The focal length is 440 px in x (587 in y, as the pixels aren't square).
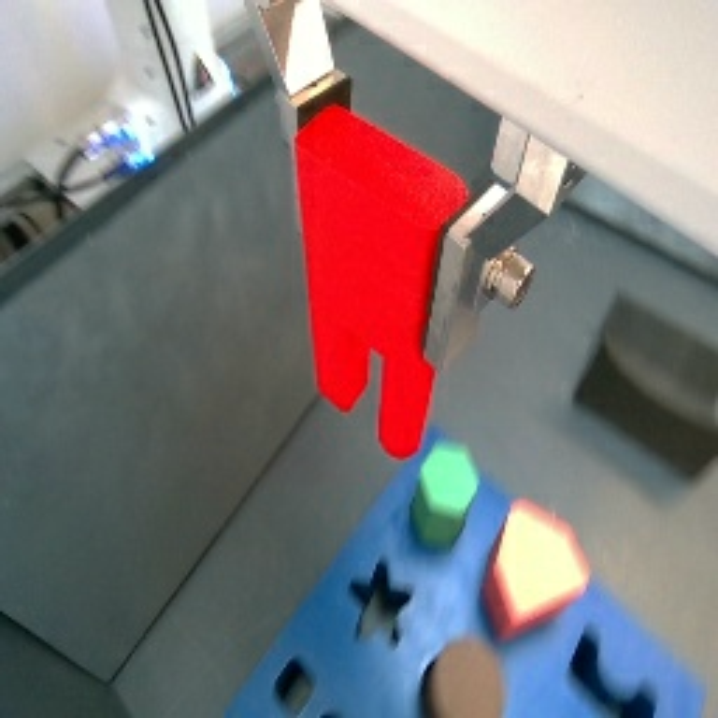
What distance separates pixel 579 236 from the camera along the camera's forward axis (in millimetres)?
566

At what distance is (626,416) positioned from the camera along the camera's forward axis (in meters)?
0.42

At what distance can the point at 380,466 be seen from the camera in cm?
42.1

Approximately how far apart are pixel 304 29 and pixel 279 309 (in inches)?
11.90

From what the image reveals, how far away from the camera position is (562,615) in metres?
0.31

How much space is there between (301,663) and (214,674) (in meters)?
0.08

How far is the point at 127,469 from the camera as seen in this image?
34.6 centimetres

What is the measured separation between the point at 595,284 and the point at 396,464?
30.8 cm

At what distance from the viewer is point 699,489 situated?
0.41 meters

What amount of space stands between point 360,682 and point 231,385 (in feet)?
0.69

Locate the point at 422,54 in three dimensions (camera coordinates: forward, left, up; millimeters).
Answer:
(82, -13, 43)

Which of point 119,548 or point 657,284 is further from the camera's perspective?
point 657,284

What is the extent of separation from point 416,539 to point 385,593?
55 millimetres

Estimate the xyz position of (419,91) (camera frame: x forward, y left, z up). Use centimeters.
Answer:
(53.8, -8.5, 25.1)

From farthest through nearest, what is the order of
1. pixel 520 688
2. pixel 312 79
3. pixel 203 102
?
pixel 203 102 → pixel 520 688 → pixel 312 79

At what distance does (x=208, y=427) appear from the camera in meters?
0.38

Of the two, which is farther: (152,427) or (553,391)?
(553,391)

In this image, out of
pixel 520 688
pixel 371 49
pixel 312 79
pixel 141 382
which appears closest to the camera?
pixel 312 79

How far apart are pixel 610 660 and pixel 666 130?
323 mm

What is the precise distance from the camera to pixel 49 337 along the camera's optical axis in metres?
0.32

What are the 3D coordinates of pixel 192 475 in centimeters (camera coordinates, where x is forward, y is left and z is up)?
(37.4, 13.5, -7.3)

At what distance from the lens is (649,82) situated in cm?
6.2

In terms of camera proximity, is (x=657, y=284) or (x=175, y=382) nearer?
(x=175, y=382)
